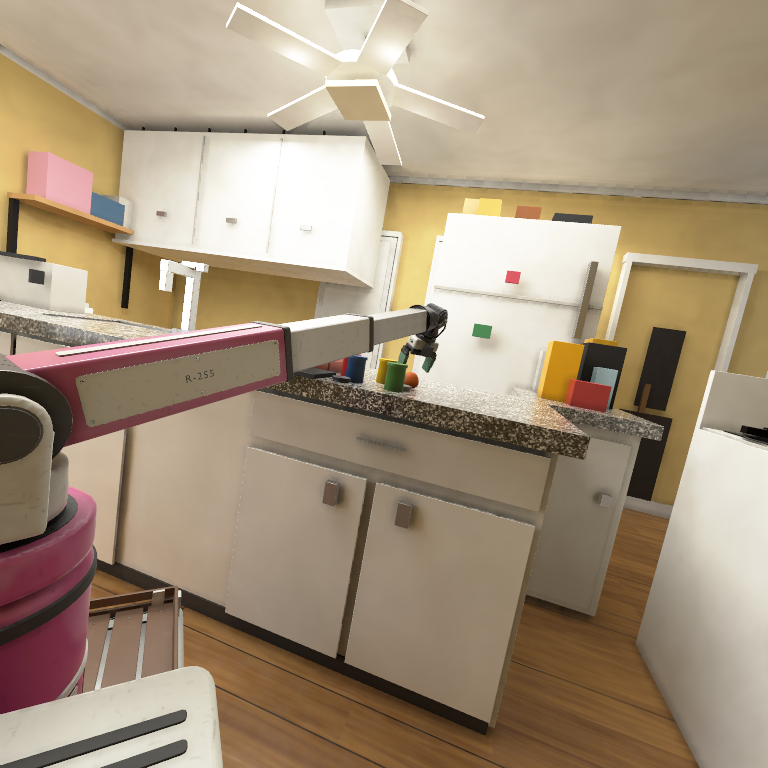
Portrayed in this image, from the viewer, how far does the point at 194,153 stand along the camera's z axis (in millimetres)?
3271

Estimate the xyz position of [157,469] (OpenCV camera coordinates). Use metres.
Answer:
(-0.827, 0.312, 1.346)

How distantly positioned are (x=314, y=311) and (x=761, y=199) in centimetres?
388.9

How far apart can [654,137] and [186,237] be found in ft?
12.129

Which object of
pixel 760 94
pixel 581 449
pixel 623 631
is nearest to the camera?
pixel 581 449

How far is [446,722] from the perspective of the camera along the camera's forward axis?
1093mm

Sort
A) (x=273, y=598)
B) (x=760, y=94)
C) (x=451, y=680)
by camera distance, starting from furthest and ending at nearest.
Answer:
(x=760, y=94) → (x=273, y=598) → (x=451, y=680)

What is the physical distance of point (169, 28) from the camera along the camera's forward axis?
7.203 feet

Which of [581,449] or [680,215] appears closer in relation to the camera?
[581,449]

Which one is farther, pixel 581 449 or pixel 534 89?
pixel 534 89

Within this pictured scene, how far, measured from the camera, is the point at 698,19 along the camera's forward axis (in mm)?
1606

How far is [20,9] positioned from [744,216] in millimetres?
5198

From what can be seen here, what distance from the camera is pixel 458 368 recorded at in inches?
94.72

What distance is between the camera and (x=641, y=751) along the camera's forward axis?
1107 mm

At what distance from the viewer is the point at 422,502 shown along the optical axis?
1.061 meters

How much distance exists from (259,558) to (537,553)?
1.223 metres

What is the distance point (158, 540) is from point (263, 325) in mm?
1140

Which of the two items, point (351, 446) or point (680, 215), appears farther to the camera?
point (680, 215)

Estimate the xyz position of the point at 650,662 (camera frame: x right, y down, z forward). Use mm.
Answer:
(1034, 1081, 1431)

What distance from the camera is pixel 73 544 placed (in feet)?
1.440

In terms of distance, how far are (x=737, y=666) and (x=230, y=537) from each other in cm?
156.0

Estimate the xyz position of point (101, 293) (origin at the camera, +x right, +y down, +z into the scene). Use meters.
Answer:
(-2.776, -0.889, 3.623)

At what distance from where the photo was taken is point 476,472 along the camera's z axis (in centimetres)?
101.4
